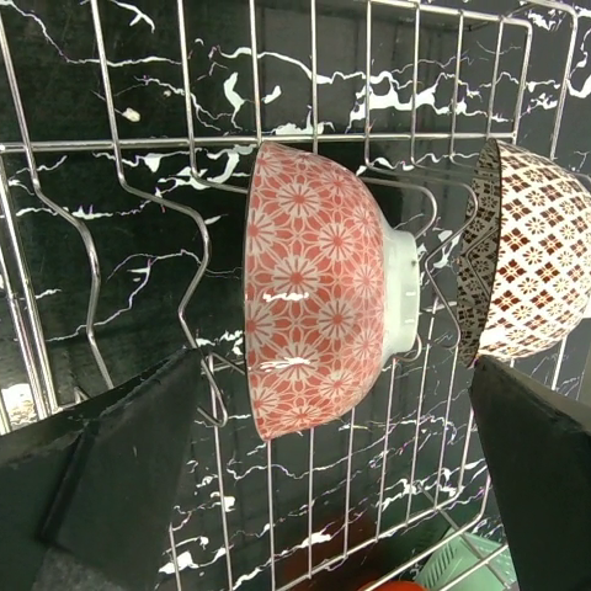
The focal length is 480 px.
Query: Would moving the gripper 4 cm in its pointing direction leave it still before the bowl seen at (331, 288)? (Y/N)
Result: N
